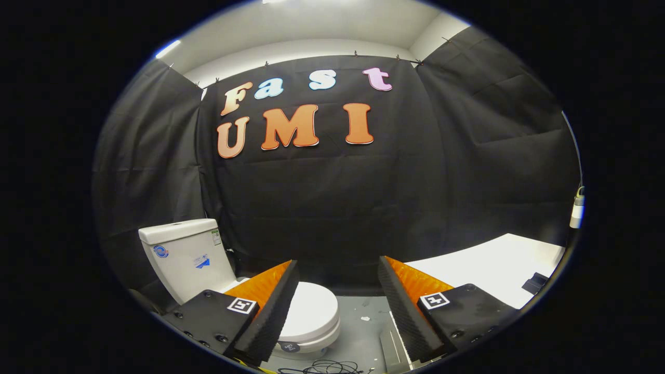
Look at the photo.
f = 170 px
Is pixel <442, 163> set back farther from the camera than pixel <219, 224>?
Answer: no
How far is pixel <317, 93> from me, looking through this camera?
Answer: 102.0 centimetres
I need to know which is nearer the camera, pixel <205, 269> or pixel <359, 140>.
Answer: pixel <205, 269>
